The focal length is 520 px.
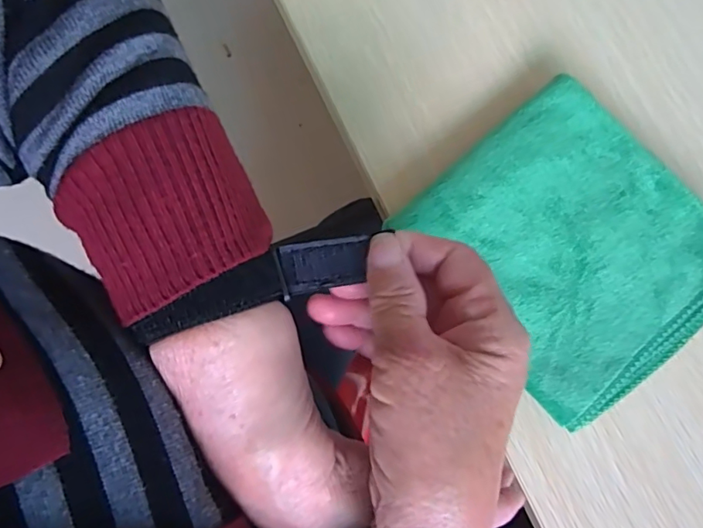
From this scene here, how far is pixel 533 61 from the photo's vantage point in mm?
375

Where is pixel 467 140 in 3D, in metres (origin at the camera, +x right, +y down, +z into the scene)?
(0.080, -0.085, 0.360)

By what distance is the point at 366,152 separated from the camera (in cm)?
35.9

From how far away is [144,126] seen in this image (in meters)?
0.182

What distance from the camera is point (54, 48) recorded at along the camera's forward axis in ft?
0.562

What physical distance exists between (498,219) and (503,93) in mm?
106

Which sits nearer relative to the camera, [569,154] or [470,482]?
[470,482]

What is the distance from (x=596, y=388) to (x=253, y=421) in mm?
204

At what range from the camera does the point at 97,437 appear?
0.567 ft

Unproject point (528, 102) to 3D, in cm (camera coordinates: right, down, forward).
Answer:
(11.8, -10.7, 34.6)

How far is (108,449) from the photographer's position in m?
0.174

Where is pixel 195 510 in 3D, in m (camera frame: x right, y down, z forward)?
(-0.055, 0.087, 0.185)

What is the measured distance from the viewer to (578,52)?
1.237 ft

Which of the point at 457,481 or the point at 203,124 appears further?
the point at 203,124

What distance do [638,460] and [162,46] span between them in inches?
13.14

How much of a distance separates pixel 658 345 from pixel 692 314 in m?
0.030

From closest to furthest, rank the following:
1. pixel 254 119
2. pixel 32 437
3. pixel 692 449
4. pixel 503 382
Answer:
pixel 32 437
pixel 503 382
pixel 692 449
pixel 254 119

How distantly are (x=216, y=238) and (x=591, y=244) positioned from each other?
23.4 centimetres

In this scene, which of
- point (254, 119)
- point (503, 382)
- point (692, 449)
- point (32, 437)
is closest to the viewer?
point (32, 437)

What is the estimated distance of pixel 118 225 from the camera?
18.3cm

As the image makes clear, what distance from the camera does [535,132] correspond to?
0.335 meters

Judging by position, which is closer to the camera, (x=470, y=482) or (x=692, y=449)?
(x=470, y=482)

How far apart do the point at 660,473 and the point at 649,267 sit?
0.123m
